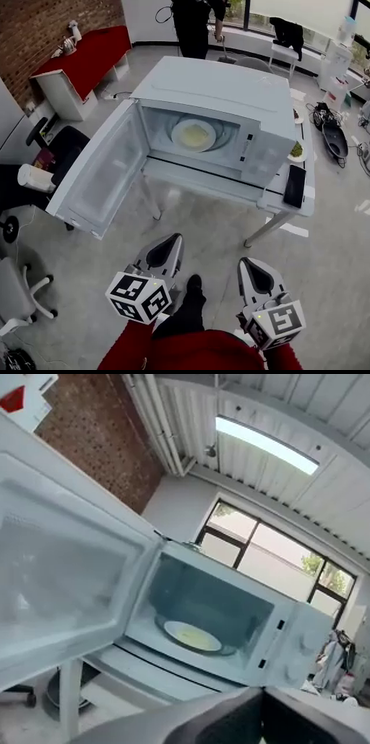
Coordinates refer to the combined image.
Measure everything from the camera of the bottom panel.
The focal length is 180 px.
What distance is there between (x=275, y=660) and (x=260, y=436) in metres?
1.86

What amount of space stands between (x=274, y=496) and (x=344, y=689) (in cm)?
359.3

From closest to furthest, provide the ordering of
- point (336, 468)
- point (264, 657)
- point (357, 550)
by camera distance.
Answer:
point (264, 657), point (336, 468), point (357, 550)

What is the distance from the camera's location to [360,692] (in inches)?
60.24

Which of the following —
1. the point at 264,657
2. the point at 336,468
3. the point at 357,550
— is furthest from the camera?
the point at 357,550

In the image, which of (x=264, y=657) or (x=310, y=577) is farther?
(x=310, y=577)

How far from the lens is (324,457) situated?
4.820 feet

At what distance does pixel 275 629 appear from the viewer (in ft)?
1.01

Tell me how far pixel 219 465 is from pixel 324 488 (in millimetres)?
1670

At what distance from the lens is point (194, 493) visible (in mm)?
3146

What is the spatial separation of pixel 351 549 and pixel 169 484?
138.94 inches

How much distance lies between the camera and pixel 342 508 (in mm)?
1816

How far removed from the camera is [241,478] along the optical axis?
2.81 meters

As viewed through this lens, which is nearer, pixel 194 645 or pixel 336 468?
pixel 194 645

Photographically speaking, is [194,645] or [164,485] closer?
[194,645]

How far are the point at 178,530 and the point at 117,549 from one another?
9.368ft

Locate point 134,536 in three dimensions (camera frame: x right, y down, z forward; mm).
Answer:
(-75, -34, 286)

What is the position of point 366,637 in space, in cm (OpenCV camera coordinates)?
(300.6, 125.4, 168.2)

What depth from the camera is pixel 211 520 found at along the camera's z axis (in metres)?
3.15

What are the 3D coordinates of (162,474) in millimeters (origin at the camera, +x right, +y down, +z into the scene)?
(-448, -1460, 3240)

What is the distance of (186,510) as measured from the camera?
10.258 feet

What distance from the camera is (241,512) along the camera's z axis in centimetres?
305.8

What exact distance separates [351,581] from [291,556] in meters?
1.41
